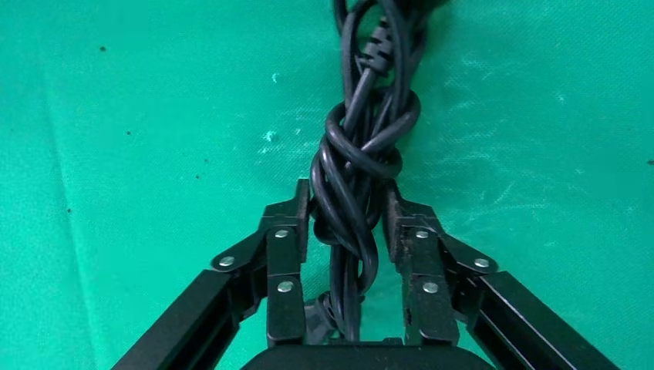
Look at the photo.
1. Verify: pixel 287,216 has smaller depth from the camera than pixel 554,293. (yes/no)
Yes
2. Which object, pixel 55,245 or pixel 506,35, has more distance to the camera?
Pixel 55,245
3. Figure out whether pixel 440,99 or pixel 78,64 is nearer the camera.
Pixel 440,99
